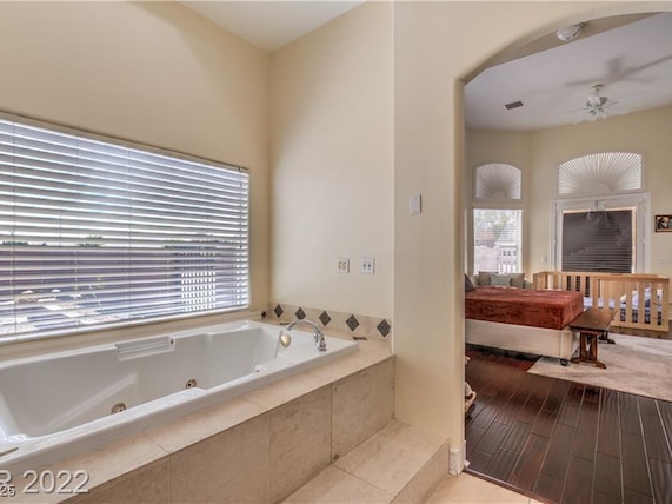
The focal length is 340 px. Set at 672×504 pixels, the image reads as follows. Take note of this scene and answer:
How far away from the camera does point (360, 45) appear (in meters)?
2.54

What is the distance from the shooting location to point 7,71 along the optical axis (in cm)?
176

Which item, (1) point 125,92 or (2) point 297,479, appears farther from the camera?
(1) point 125,92

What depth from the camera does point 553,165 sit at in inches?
266

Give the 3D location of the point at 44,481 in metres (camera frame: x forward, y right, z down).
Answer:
(0.95, -0.84, 0.66)

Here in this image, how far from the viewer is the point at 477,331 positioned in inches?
167

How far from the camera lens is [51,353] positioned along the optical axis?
1.88 meters

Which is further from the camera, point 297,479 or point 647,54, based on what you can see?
point 647,54

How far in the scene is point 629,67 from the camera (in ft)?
14.3

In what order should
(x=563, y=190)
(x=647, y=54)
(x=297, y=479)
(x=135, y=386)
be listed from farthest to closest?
(x=563, y=190) → (x=647, y=54) → (x=135, y=386) → (x=297, y=479)

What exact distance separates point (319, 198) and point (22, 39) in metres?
2.00

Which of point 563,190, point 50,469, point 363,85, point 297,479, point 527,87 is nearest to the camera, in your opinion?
point 50,469

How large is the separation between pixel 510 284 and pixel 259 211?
16.4 feet

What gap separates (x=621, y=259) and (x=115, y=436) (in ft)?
25.6

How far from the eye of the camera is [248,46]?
9.73 feet

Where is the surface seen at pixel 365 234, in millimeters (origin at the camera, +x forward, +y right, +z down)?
(2517, 214, -126)

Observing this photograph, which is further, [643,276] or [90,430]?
[643,276]

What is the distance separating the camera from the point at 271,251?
3.16 metres

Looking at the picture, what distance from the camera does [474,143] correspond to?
6876 millimetres

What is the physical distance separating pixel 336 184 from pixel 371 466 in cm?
188

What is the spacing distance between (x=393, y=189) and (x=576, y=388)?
2498 millimetres

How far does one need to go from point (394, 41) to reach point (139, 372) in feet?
8.62

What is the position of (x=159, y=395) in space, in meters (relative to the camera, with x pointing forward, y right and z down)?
(2.14, -1.13, 0.92)
